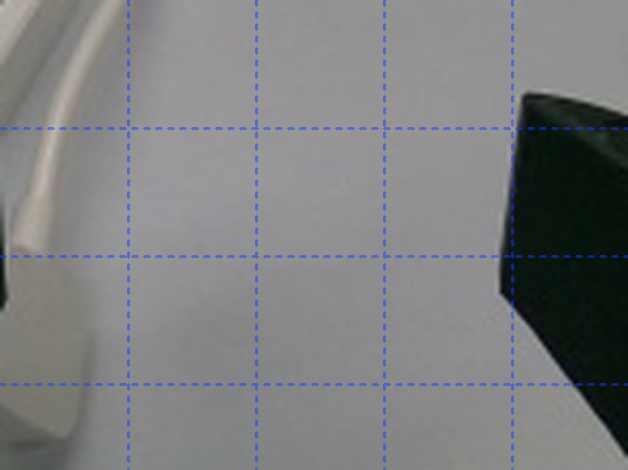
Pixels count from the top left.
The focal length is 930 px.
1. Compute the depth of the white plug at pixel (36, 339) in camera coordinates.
0.195 m
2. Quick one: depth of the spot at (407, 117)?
0.279 m
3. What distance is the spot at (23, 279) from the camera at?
0.195 m
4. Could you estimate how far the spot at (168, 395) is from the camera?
0.219 m
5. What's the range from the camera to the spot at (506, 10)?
0.310 m
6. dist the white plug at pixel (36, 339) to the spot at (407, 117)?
0.133 m
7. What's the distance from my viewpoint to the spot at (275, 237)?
0.248 m
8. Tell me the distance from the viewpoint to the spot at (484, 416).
0.231 m
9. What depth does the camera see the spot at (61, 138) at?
0.221 m
